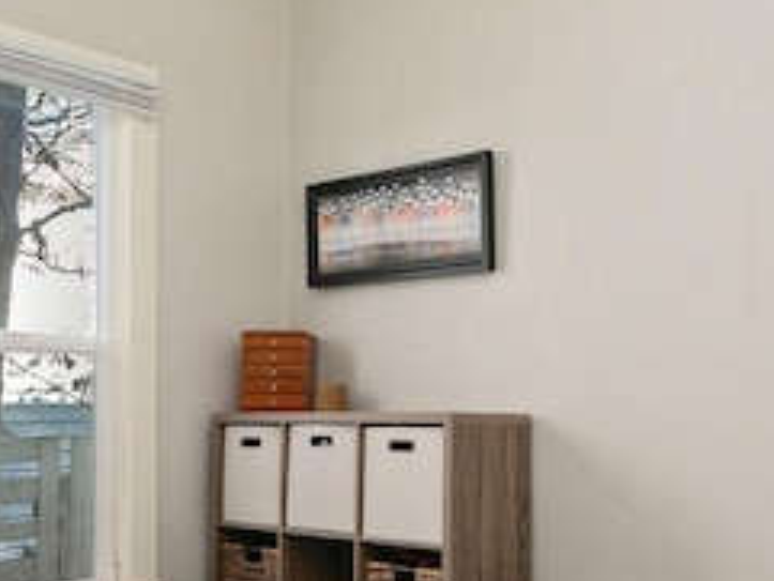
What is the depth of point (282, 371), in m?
3.461
